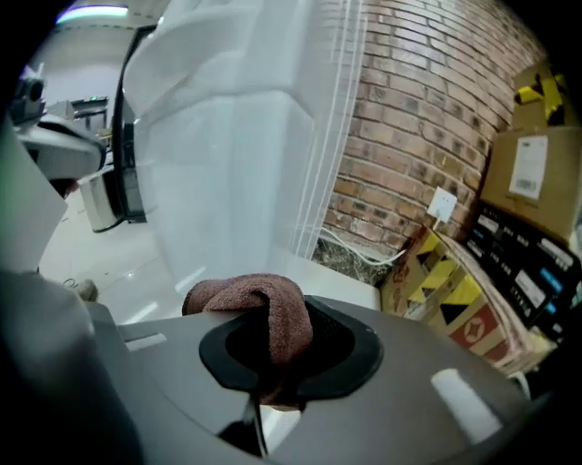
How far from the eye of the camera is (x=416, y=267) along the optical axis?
0.958ft

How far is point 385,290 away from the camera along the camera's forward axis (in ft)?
1.368

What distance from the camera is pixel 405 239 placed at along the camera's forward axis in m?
0.391

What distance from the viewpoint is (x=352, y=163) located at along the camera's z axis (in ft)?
1.267

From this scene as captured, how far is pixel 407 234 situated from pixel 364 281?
0.785 ft

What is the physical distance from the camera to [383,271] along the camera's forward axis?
0.443 metres

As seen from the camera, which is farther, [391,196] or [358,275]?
[358,275]

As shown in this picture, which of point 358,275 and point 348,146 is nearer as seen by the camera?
point 348,146

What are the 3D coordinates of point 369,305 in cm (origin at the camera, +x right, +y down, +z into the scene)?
(26.7, 26.8, 40.6)

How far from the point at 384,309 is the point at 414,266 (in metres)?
0.177

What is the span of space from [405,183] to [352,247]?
0.915 ft

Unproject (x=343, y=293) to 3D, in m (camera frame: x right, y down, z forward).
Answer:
(0.177, 0.230, 0.442)

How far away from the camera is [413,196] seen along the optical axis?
339 mm

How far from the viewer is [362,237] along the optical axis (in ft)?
1.505

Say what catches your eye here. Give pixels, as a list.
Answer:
- brown cloth [258, 299]

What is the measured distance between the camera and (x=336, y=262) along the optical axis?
0.515m

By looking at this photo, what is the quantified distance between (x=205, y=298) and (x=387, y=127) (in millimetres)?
535
